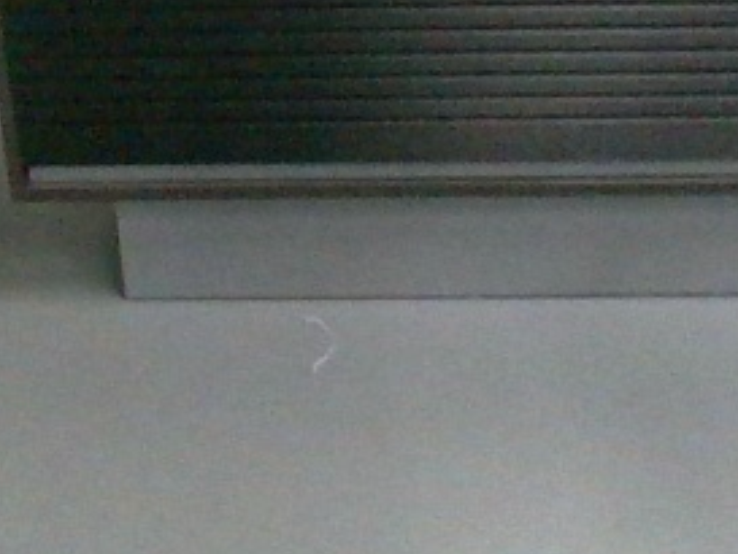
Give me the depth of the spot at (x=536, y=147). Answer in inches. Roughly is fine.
About 43 inches.

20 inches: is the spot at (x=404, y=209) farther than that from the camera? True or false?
True.

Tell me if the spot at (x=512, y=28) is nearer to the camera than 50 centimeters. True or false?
False.

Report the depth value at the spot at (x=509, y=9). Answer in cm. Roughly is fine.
About 104 centimeters.

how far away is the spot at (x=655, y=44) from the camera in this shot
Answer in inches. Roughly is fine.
About 42 inches.

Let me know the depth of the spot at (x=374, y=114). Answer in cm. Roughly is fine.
About 108 centimeters.

